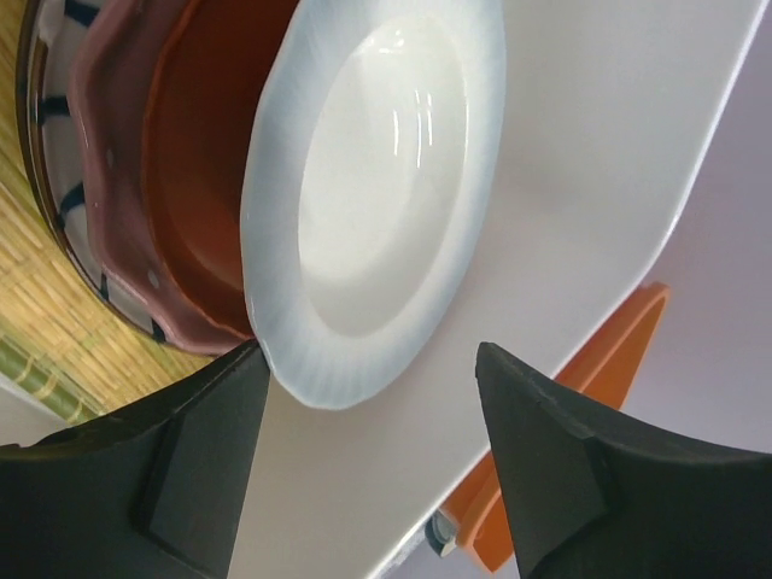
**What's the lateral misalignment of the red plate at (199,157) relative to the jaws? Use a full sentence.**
The side-to-side move that centers the gripper on the red plate at (199,157) is 61mm to the left.

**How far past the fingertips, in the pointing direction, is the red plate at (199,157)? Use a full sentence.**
The gripper's remaining advance to be level with the red plate at (199,157) is 61mm.

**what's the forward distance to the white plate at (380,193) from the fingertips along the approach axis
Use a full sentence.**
The forward distance from the fingertips along the approach axis to the white plate at (380,193) is 100mm.

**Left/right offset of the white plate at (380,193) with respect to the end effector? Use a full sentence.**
The arm's lateral step to align the jaws with the white plate at (380,193) is 3mm to the right.

